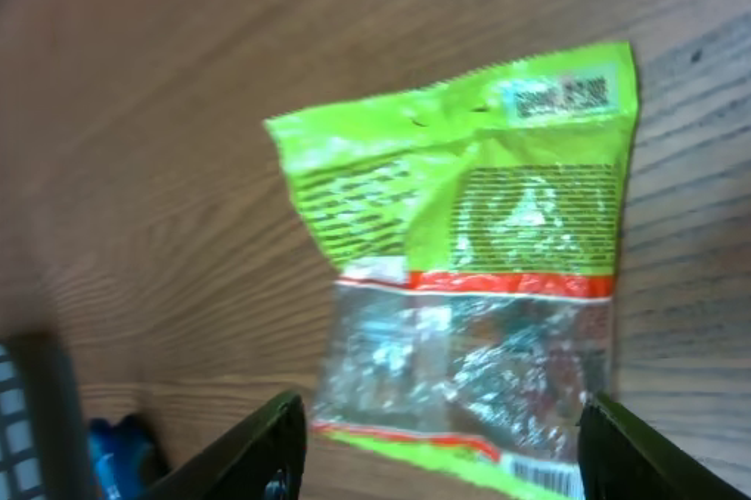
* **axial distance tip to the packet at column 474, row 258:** 91 mm
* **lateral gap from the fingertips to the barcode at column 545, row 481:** right: 42 mm
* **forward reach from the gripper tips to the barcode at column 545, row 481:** 61 mm
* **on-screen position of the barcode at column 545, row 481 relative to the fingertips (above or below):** below
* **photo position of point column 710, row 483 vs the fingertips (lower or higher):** lower
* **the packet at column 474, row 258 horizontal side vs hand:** right
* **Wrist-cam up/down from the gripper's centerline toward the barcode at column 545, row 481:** down
